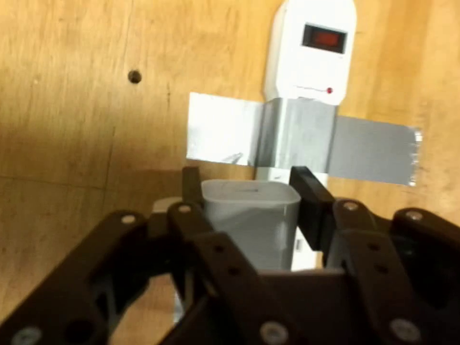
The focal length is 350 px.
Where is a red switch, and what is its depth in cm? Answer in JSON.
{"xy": [326, 40], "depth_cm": 22.7}
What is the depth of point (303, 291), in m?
0.09
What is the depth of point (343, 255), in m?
0.10
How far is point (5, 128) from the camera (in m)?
0.23
